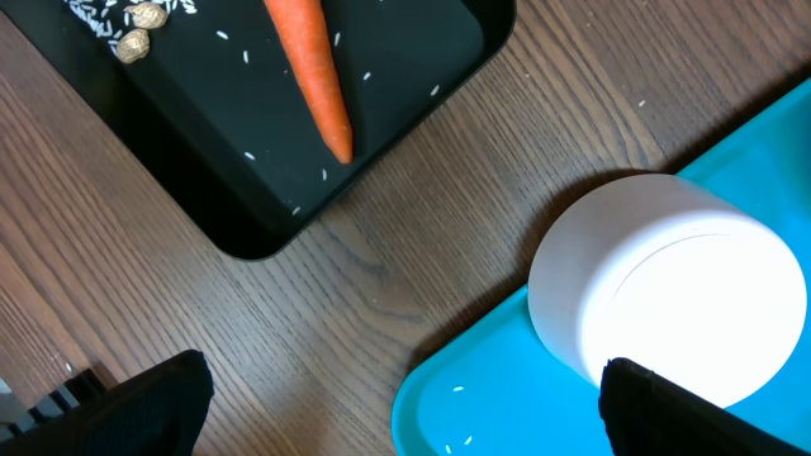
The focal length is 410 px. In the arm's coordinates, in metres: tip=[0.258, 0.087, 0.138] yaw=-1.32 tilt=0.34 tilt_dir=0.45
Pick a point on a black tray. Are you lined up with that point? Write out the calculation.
Black tray: pixel (218, 107)
Where the gripper would land: (423, 257)
Gap right in the picture: about -0.119 m
Gap up in the picture: about 0.085 m
Picture right, in the arm's axes = (cos(yaw), sin(yaw)) = (cos(-1.32), sin(-1.32)) = (0.248, -0.969)
Picture up, in the arm's axes = (-sin(yaw), cos(yaw)) = (0.969, 0.248)
Move = gap right * picture right + gap up * picture up = -0.119 * (0.248, -0.969) + 0.085 * (0.969, 0.248) = (0.053, 0.136) m
New position = tip + move = (0.258, 0.087) + (0.053, 0.136) = (0.311, 0.223) m
Distance to move = sqrt(0.053^2 + 0.136^2) = 0.146 m
Lined up (within 0.02 m)? 0.146 >= 0.02, so no
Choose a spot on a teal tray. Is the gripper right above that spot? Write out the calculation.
Teal tray: pixel (494, 398)
Where the gripper would land: (423, 257)
Gap right in the picture: about 0.045 m
Gap up in the picture: about -0.084 m
Picture right, in the arm's axes = (cos(yaw), sin(yaw)) = (cos(-1.32), sin(-1.32)) = (0.248, -0.969)
Picture up, in the arm's axes = (-sin(yaw), cos(yaw)) = (0.969, 0.248)
Move = gap right * picture right + gap up * picture up = 0.045 * (0.248, -0.969) + (-0.084) * (0.969, 0.248) = (-0.070, -0.064) m
New position = tip + move = (0.258, 0.087) + (-0.070, -0.064) = (0.188, 0.023) m
Distance to move = sqrt((-0.070)^2 + (-0.064)^2) = 0.095 m
Lined up (within 0.02 m)? 0.095 >= 0.02, so no
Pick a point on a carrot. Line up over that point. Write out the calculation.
Carrot: pixel (306, 58)
Where the gripper would land: (423, 257)
Gap right in the picture: about -0.060 m
Gap up in the picture: about 0.105 m
Picture right, in the arm's axes = (cos(yaw), sin(yaw)) = (cos(-1.32), sin(-1.32)) = (0.248, -0.969)
Picture up, in the arm's axes = (-sin(yaw), cos(yaw)) = (0.969, 0.248)
Move = gap right * picture right + gap up * picture up = -0.060 * (0.248, -0.969) + 0.105 * (0.969, 0.248) = (0.087, 0.084) m
New position = tip + move = (0.258, 0.087) + (0.087, 0.084) = (0.345, 0.171) m
Distance to move = sqrt(0.087^2 + 0.084^2) = 0.121 m
Already lined up (within 0.02 m)? 0.121 >= 0.02, so no
